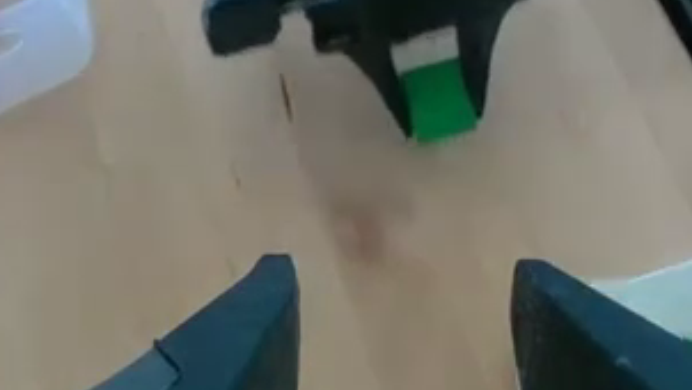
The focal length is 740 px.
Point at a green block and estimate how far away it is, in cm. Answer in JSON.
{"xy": [438, 99], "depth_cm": 36.3}
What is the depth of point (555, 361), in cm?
8.8
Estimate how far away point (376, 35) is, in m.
0.291
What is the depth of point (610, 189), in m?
0.390
